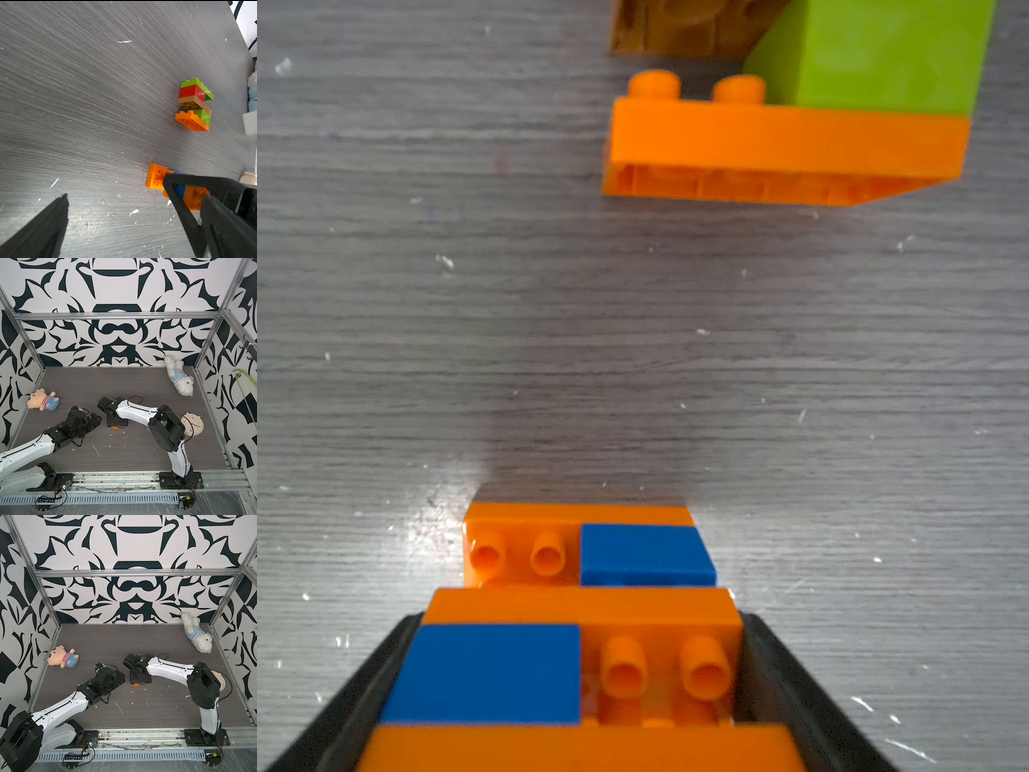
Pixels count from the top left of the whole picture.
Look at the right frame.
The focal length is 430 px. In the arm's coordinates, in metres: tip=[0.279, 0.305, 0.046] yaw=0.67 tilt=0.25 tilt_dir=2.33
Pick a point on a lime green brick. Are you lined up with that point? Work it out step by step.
Lime green brick: pixel (875, 53)
Spot straight below the gripper: (594, 634)
Offset right in the picture ≈ 0.047 m
Offset up in the picture ≈ 0.106 m
Picture right, in the arm's axes = (cos(yaw), sin(yaw)) = (cos(0.67), sin(0.67)) = (0.784, 0.621)
Picture up, in the arm's axes = (-sin(yaw), cos(yaw)) = (-0.621, 0.784)
Move = offset right × picture right + offset up × picture up = 0.047 × (0.784, 0.621) + 0.106 × (-0.621, 0.784) = (-0.029, 0.112) m
Target = tip + move = (0.279, 0.305) + (-0.029, 0.112) = (0.250, 0.417) m
Length of the move = √((-0.029)² + 0.112²) = 0.116 m
Lined up (within 0.02 m)? 0.116 ≥ 0.02, so no
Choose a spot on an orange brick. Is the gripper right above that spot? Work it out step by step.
Orange brick: pixel (781, 140)
Spot straight below the gripper: (594, 634)
Offset right in the picture ≈ 0.033 m
Offset up in the picture ≈ 0.094 m
Picture right, in the arm's axes = (cos(yaw), sin(yaw)) = (cos(0.67), sin(0.67)) = (0.784, 0.621)
Picture up, in the arm's axes = (-sin(yaw), cos(yaw)) = (-0.621, 0.784)
Move = offset right × picture right + offset up × picture up = 0.033 × (0.784, 0.621) + 0.094 × (-0.621, 0.784) = (-0.033, 0.094) m
Target = tip + move = (0.279, 0.305) + (-0.033, 0.094) = (0.246, 0.399) m
Length of the move = √((-0.033)² + 0.094²) = 0.100 m
Lined up (within 0.02 m)? 0.100 ≥ 0.02, so no
